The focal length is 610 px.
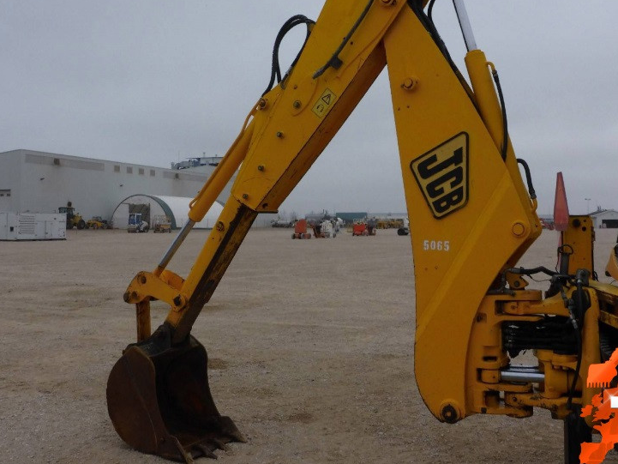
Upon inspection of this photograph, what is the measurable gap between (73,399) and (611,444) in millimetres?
4244

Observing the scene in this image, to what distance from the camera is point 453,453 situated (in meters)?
4.01

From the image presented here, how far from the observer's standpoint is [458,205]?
9.80 ft

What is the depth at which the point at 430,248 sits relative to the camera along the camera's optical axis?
119 inches

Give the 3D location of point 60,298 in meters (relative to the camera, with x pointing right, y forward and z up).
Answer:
(-4.44, 11.31, -1.17)

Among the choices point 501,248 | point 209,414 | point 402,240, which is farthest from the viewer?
point 402,240

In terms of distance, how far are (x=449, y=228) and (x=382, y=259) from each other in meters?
17.8

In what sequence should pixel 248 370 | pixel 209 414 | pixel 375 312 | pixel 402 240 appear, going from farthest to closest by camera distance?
pixel 402 240, pixel 375 312, pixel 248 370, pixel 209 414

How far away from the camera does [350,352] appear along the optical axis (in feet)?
22.5

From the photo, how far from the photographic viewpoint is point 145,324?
435 cm

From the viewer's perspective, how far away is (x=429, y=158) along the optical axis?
3.12 meters

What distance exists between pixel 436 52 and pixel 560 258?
135cm

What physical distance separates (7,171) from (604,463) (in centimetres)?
4813

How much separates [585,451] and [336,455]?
5.74ft

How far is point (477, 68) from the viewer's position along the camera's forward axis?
3.08 m

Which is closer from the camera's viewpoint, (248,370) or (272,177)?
(272,177)

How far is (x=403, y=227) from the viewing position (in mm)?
50635

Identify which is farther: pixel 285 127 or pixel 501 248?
pixel 285 127

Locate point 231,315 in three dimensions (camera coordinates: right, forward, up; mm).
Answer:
(-1166, 9383, -1245)

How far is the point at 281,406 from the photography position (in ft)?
16.6

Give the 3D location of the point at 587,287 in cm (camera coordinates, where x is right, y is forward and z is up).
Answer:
(129, 278, -26)

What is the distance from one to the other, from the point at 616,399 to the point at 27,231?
34.3 m

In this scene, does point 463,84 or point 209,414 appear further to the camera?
point 209,414
